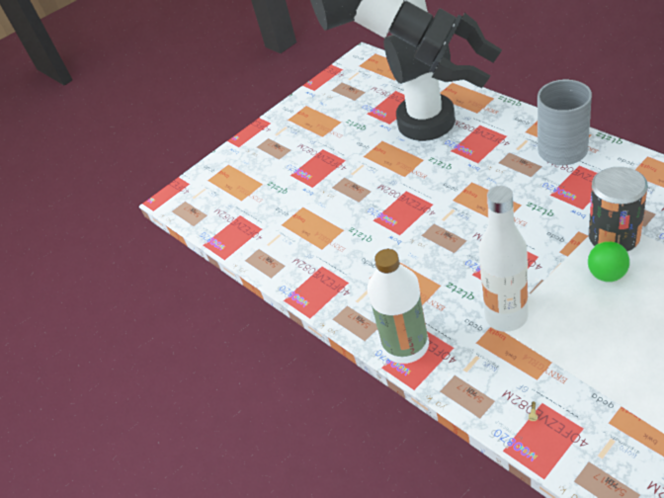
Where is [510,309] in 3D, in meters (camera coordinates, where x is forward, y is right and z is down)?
(0.988, 0.236, 0.080)

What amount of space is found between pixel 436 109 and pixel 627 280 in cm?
45.8

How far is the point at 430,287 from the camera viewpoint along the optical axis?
3.622 feet

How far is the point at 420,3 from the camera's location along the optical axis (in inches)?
46.98

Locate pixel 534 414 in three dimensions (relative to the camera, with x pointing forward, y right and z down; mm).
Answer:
(920, 249, 204)

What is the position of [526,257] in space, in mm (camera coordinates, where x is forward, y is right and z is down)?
(938, 244, 11)

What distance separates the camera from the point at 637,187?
39.58 inches

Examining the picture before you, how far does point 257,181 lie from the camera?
134.5 cm

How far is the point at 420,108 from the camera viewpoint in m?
1.301

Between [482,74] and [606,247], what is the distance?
295 millimetres

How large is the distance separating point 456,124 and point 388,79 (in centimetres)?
20.4

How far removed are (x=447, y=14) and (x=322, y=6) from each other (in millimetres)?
159

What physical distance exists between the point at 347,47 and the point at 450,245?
1894 millimetres

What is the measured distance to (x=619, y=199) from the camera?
0.998 meters

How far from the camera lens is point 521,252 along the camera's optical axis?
0.923 meters

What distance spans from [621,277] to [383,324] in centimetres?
33.8

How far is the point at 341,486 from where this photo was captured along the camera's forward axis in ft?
5.500

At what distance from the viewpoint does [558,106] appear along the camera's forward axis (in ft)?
4.036
